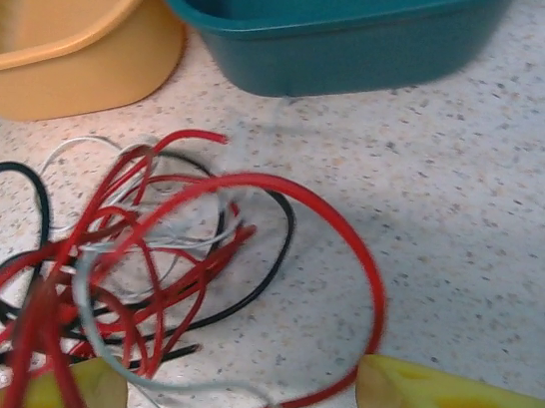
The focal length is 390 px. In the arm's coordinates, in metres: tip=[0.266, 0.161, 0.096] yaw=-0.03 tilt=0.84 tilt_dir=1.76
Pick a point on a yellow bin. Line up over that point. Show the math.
Yellow bin: at (30, 53)
Where the gripper would land: (286, 375)
Error right in the image ≈ -0.100 m
Error up in the image ≈ 0.138 m
Image right, in the arm's axes = (cos(yaw), sin(yaw)) = (cos(-0.03), sin(-0.03)) = (1.000, -0.030)
Image up, in the arm's axes = (-sin(yaw), cos(yaw)) = (0.030, 1.000)
Move = error right × image right + error up × image up = -0.100 × (1.000, -0.030) + 0.138 × (0.030, 1.000) = (-0.096, 0.141) m
New position = tip + move = (0.266, 0.161) + (-0.096, 0.141) = (0.170, 0.302) m
Length of the move = √((-0.096)² + 0.141²) = 0.171 m
Already lined up (within 0.02 m)? 0.171 ≥ 0.02, so no
